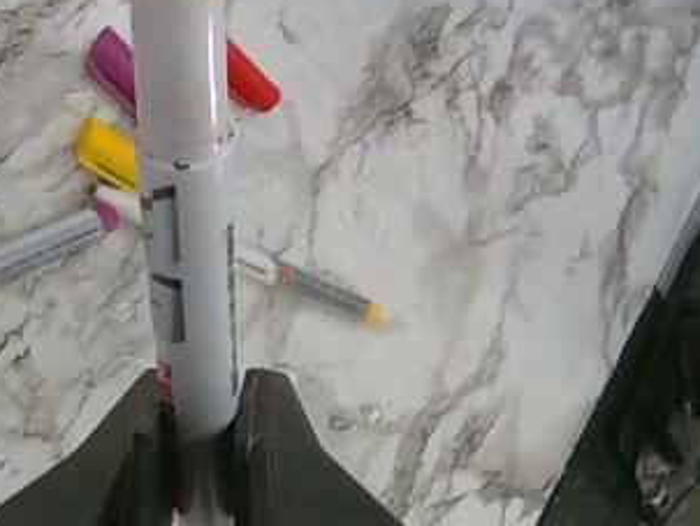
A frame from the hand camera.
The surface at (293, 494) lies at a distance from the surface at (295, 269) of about 0.23 m.
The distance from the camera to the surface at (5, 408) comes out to 0.25 m.
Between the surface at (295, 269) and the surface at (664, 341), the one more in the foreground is the surface at (295, 269).
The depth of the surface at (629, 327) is 0.51 m.
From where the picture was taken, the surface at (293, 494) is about 0.09 m away.
